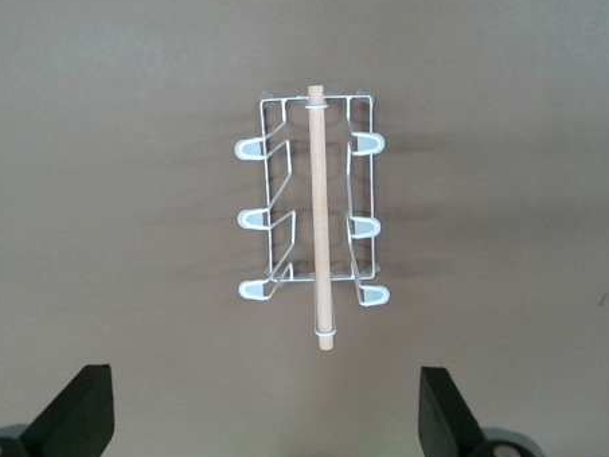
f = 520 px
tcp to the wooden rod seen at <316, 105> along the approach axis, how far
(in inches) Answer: Along the tool axis, the wooden rod seen at <316, 105> sits beyond the tool tip by 11.9 in.
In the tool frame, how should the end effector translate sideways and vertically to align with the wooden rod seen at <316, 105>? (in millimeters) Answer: To center the wooden rod seen at <316, 105> on the tool axis, the gripper moves 25 mm to the right and 120 mm up.
